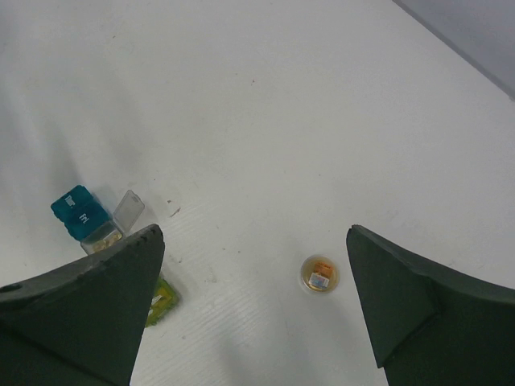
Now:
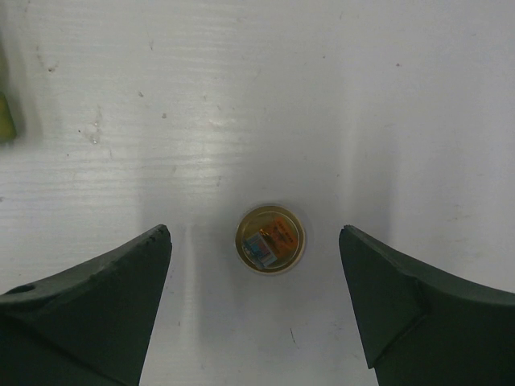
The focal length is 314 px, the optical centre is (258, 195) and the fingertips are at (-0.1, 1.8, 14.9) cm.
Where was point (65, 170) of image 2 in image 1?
[207, 303]
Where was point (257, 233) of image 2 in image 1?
[313, 273]
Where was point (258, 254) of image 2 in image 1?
[320, 283]
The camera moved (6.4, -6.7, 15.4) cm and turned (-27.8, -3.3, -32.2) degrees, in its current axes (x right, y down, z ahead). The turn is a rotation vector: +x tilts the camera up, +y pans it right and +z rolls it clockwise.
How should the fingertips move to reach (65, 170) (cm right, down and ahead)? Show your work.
Match in image 1: (207, 303)
Lens distortion: small
Without the rotation = (207, 303) rotated by (27.8, 3.3, 32.2) degrees = (219, 116)
Disparity in x = 219 - 65 = 154 px
Pixels from centre = 219 - 258 = -39 px
Depth = (focal length · move right - pixels from centre · move ahead) / disparity = (314 · 6.4 - (-39) · 15.4) / 154 = (2009.6 - (-600.6)) / 154 = 2610.2 / 154 = 16.9 cm
Right of the camera = (x - centre x) · depth / focal length = (65 - 258) · 16.9 / 314 = -10.4 cm
Down from the camera = (y - centre y) · depth / focal length = (170 - 195) · 16.9 / 314 = -1.3 cm
Offset = (right, down, depth) - fingertips = (-10.4, -1.3, 16.9) - (-0.1, 1.8, 14.9) = (-10.3, -3.1, 2.0) cm
Would the fingertips close on that exact spot? no
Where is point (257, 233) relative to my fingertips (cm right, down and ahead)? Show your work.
Match in image 1: (313, 273)
Lens distortion: small
Without the rotation = (313, 273) rotated by (27.8, 3.3, 32.2) degrees = (322, 148)
Disparity in y = 148 - 233 = -85 px
Pixels from centre = 148 - 195 = -47 px
Depth = (focal length · move down - pixels from centre · move ahead) / disparity = (314 · (-6.7) - (-47) · 15.4) / (-85) = (-2103.8 - (-723.8)) / (-85) = -1380 / (-85) = 16.2 cm
Right of the camera = (x - centre x) · depth / focal length = (257 - 258) · 16.2 / 314 = -0.1 cm
Down from the camera = (y - centre y) · depth / focal length = (233 - 195) · 16.2 / 314 = 2.0 cm
Offset = (right, down, depth) - fingertips = (-0.1, 2.0, 16.2) - (-0.1, 1.8, 14.9) = (0.0, 0.2, 1.3) cm
Would the fingertips close on that exact spot? maybe
